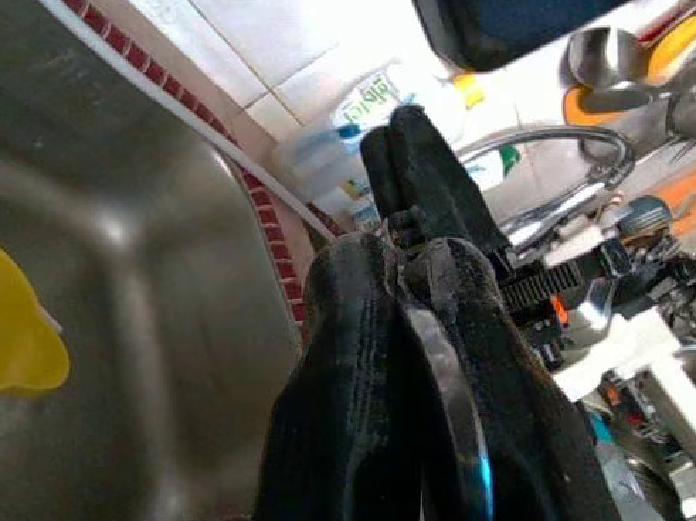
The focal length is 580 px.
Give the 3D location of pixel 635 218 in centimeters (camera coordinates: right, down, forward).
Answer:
(42.9, -6.2, 83.2)

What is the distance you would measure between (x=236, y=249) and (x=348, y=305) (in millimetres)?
414

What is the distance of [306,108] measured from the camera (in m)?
0.607

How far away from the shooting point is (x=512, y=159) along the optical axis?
0.750m

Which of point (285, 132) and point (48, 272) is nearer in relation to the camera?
point (48, 272)

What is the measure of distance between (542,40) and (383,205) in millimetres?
468

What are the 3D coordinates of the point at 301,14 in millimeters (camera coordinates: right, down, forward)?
(-43, -226, 512)

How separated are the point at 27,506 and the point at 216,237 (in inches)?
9.02

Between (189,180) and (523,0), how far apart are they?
358 millimetres

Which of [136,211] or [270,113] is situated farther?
[270,113]

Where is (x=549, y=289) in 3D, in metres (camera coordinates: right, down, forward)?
(0.069, 0.010, 0.193)

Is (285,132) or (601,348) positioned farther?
(285,132)

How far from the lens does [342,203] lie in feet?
2.122

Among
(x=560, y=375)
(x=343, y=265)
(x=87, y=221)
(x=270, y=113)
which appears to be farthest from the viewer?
(x=270, y=113)

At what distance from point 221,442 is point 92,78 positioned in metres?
0.275

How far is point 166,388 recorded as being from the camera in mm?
453

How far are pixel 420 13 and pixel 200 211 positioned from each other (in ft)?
0.981

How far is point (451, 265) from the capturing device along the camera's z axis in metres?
0.088

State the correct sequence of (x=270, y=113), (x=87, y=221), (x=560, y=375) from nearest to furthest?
(x=560, y=375) → (x=87, y=221) → (x=270, y=113)

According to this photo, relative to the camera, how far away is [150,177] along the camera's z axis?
1.546 ft

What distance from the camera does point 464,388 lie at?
6.3 centimetres

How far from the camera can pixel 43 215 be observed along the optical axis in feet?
1.459

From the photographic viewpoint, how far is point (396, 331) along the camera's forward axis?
0.234ft
